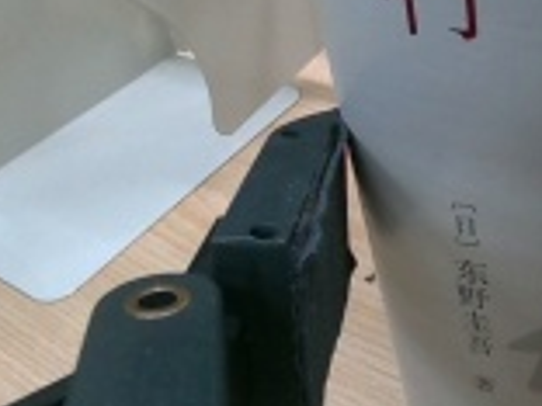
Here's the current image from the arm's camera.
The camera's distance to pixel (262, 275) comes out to 0.074 m.
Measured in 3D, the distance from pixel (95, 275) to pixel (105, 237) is 0.017 m.
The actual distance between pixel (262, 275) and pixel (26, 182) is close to 0.272 m.
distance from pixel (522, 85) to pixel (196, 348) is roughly 0.041 m
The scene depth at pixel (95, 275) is 0.279 m.
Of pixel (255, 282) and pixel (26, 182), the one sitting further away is pixel (26, 182).
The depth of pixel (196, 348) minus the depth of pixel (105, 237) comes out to -0.224 m.
